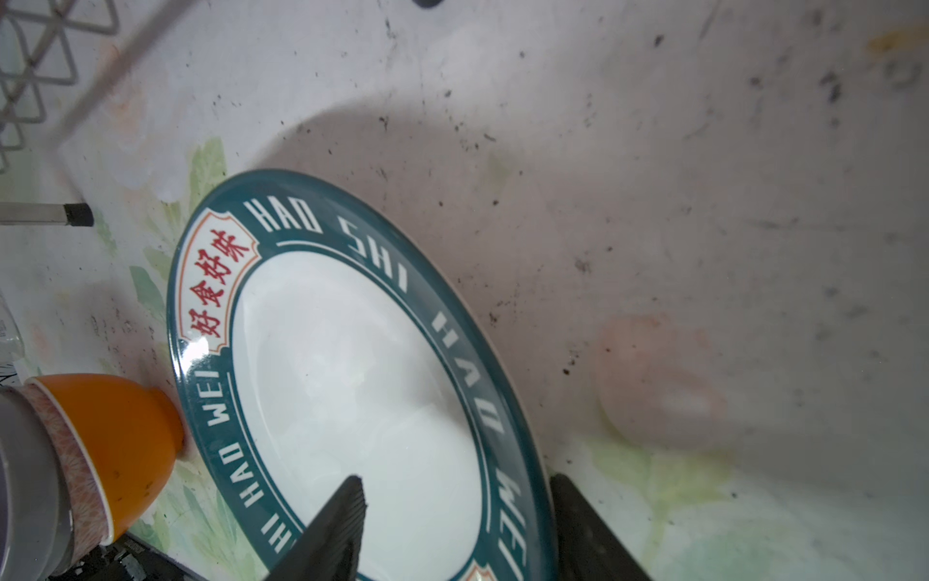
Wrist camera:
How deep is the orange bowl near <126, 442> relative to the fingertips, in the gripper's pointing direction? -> I'd say 93 millimetres.
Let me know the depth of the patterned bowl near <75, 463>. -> It's about 188 millimetres away.
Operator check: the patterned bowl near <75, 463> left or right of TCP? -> Confirmed: left.
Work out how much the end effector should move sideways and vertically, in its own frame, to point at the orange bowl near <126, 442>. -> In gripper coordinates, pointing the fingers straight at the orange bowl near <126, 442> calls for a shift of 213 millimetres left and 81 millimetres down.
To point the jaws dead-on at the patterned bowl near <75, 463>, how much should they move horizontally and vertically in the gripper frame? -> The gripper should go 219 millimetres left and 72 millimetres down.
